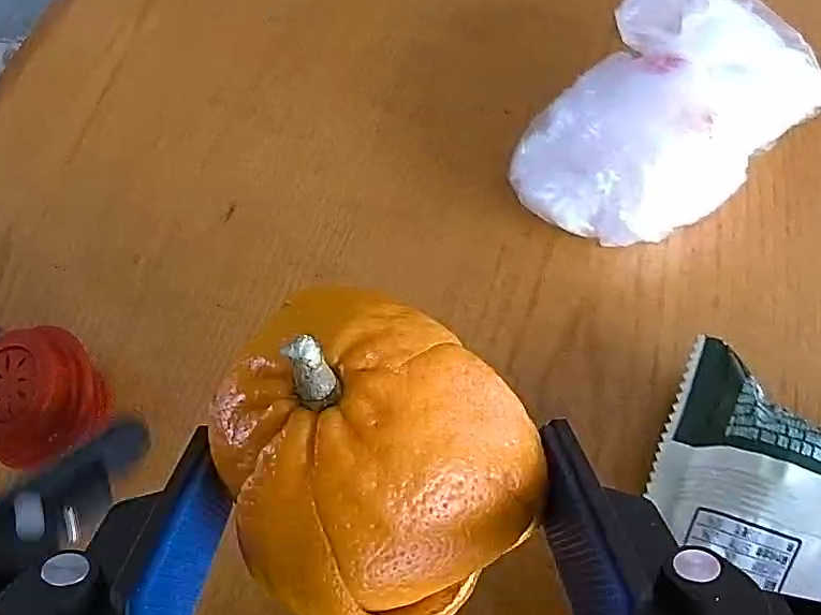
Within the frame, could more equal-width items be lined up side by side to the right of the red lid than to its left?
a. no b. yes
b
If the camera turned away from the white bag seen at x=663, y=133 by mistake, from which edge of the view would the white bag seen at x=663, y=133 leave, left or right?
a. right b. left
a
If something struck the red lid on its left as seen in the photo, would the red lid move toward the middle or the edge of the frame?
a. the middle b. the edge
a
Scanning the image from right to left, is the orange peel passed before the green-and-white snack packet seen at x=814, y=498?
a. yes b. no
b
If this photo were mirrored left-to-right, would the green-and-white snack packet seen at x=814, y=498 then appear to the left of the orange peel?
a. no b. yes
b
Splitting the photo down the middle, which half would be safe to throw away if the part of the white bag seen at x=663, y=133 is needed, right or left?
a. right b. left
b
